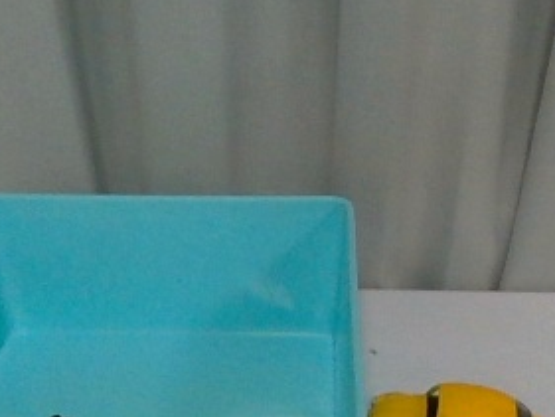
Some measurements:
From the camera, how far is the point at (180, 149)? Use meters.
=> 0.527m
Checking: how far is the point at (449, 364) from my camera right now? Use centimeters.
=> 50.8cm
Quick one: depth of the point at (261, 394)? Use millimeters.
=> 477mm
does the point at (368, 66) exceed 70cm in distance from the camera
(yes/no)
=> No
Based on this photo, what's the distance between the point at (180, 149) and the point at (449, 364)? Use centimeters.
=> 22.6cm
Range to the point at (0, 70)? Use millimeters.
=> 497mm
